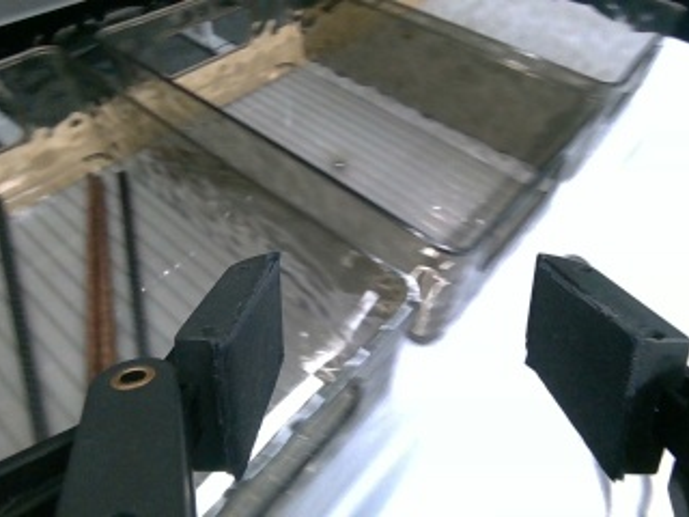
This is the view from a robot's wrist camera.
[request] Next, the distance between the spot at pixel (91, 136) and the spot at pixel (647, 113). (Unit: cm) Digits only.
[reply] 42.7
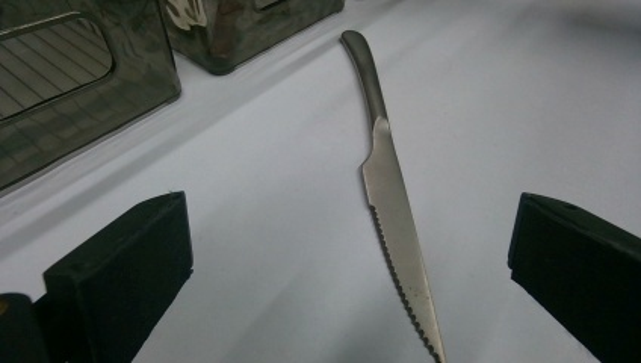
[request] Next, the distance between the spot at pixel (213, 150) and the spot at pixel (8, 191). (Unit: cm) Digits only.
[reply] 9.4
